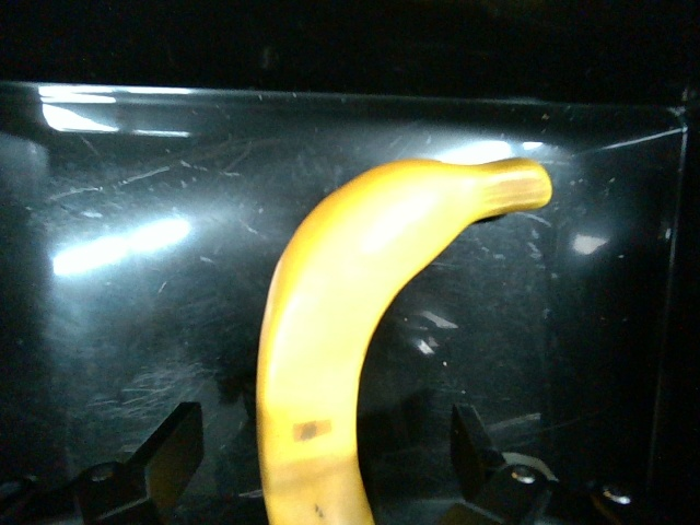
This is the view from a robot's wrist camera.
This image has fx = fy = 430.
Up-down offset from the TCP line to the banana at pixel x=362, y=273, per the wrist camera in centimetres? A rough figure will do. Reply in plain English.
Shift 6 centimetres up to line up.
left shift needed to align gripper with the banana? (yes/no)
No
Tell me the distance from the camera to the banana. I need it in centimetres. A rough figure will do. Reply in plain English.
Depth: 13 centimetres.
